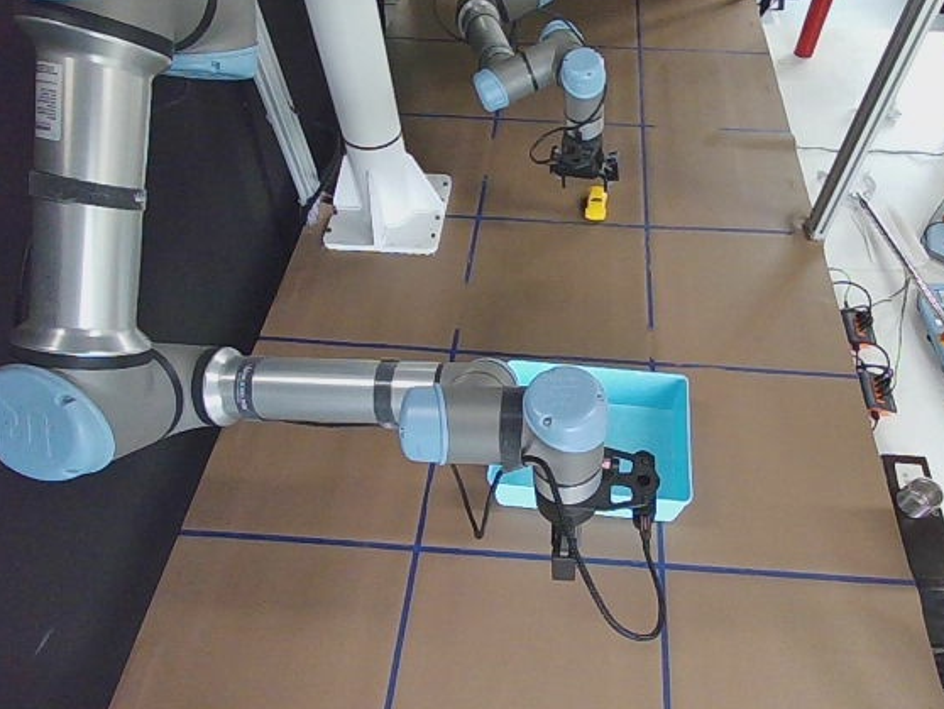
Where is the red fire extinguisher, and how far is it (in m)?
(817, 9), 1.984 m
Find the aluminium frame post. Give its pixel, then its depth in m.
(860, 151), 1.245 m
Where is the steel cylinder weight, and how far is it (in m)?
(919, 498), 1.084 m
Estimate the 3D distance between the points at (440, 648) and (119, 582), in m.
0.57
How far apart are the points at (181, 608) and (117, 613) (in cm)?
15.9
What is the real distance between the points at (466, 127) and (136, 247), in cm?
123.3
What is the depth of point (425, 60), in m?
1.88
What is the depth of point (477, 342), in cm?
126.7
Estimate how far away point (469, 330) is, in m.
1.28
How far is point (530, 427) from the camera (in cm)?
56.5
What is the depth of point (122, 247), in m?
0.59
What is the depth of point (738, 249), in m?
1.42
